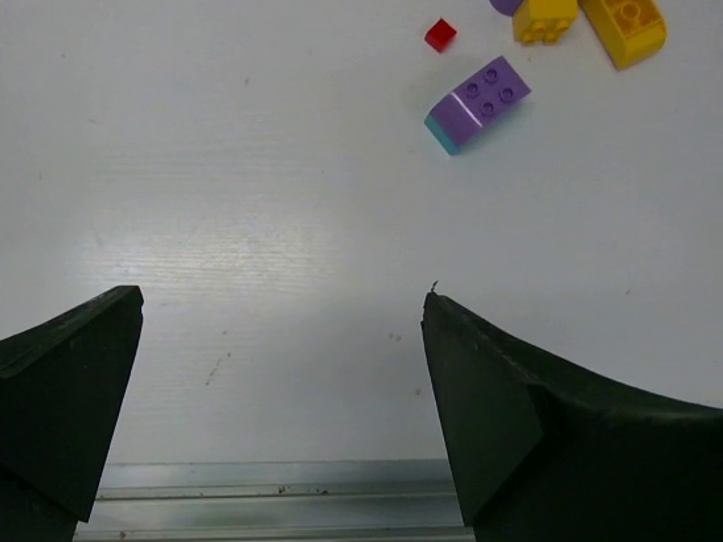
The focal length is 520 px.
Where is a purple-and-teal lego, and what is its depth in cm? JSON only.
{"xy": [494, 87], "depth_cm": 33.3}
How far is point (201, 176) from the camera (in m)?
0.373
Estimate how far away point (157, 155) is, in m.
0.375
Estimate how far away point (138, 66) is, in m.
0.382
